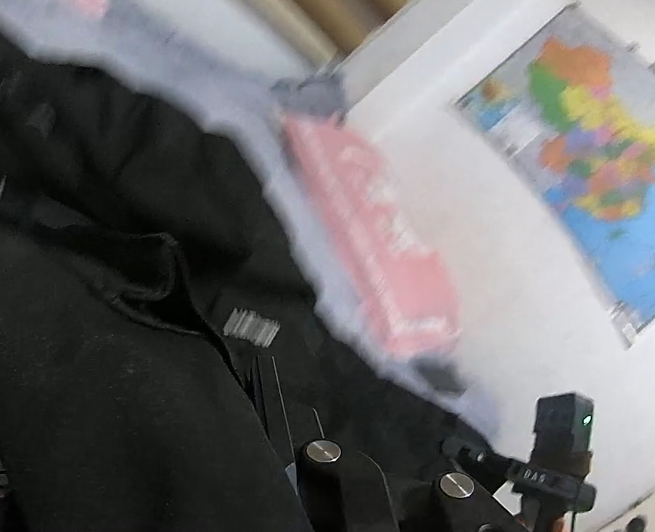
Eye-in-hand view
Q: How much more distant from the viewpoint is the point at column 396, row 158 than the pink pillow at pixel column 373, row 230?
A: 42.5 centimetres.
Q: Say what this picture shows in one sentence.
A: A tilted indoor view shows black fabric close to the camera, a pink and white pillow-like item on pale cloth behind it, and a colourful map on a white wall.
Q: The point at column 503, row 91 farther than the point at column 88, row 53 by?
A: 70.4 centimetres.
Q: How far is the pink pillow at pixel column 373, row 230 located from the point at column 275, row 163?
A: 27.1 centimetres.
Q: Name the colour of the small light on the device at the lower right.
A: The small light is green.
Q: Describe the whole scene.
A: The view is tilted, with dark black fabric filling much of the left side and black gripper parts with round silver fasteners at the bottom. Behind the fabric are a pale bluish-grey cloth and a pink and white pillow-like item, next to a white wall. A colourful map hangs on the wall at the upper right, and a black device with a small green light is at the lower right.
